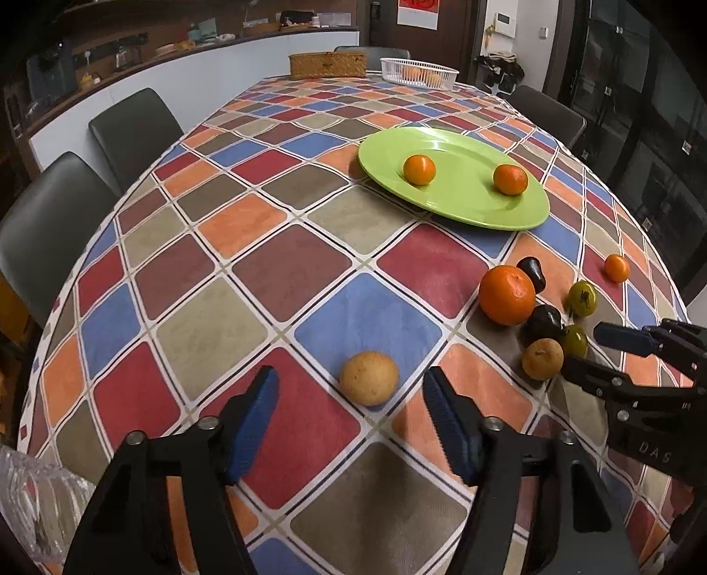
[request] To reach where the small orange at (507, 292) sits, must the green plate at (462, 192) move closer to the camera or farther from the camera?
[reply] closer
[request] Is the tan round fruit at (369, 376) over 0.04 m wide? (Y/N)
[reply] N
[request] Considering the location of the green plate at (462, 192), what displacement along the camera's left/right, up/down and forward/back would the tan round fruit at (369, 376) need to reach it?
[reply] 0.106 m to the right, 0.145 m up, 0.122 m forward
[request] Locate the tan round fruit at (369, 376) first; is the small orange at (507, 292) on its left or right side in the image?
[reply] right
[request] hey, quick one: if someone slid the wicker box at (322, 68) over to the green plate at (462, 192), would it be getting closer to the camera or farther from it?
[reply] closer
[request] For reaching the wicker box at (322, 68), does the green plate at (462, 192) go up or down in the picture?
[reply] up
